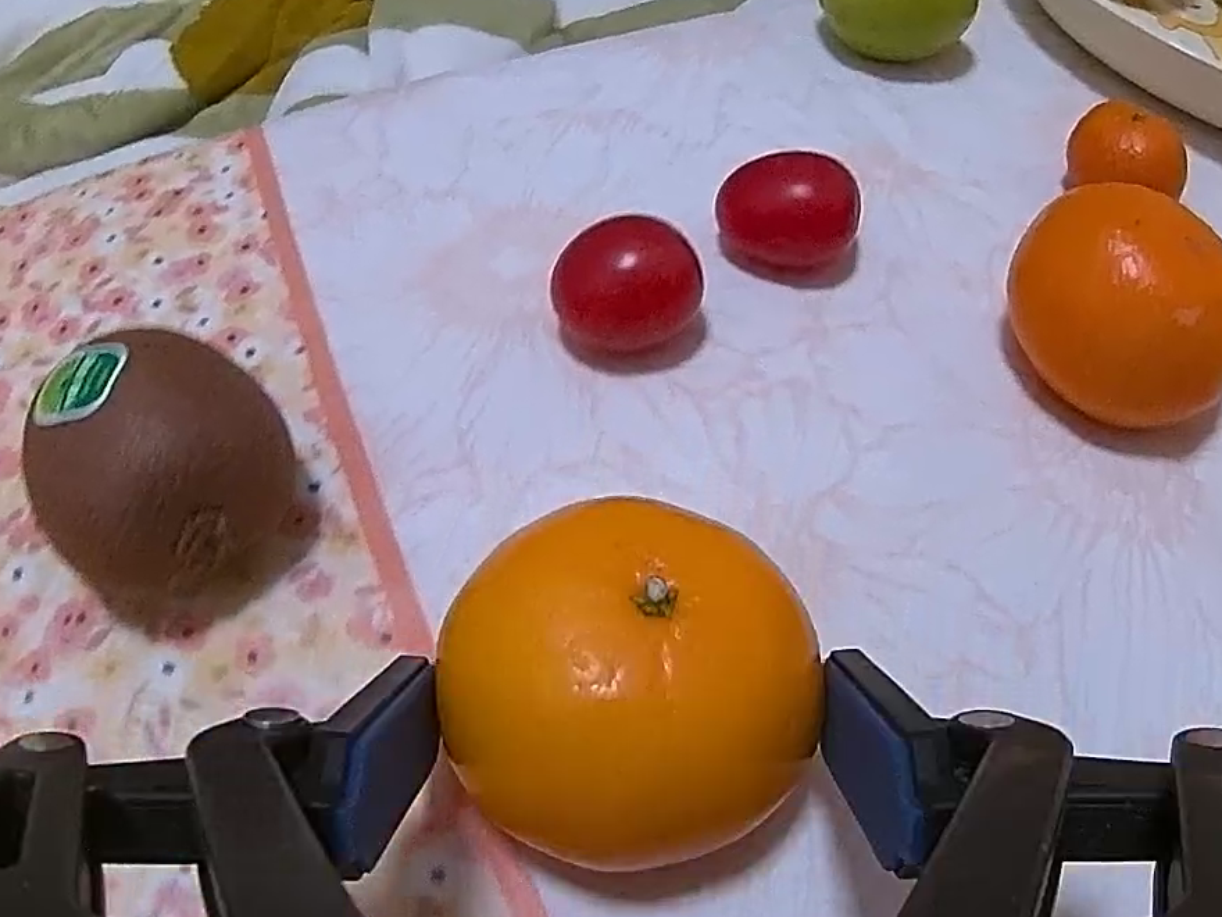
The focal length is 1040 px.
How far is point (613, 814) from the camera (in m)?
0.131
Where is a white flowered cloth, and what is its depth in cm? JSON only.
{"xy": [913, 475], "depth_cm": 21.5}
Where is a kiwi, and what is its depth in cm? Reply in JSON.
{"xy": [157, 480], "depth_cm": 17.1}
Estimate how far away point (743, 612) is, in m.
0.139
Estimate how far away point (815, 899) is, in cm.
16.0
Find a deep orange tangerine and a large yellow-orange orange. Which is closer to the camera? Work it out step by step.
Deep orange tangerine: at (1126, 306), depth ≈ 19.9 cm
Large yellow-orange orange: at (631, 627), depth ≈ 13.4 cm
Depths: 13.4 < 19.9
Closer to the camera: large yellow-orange orange
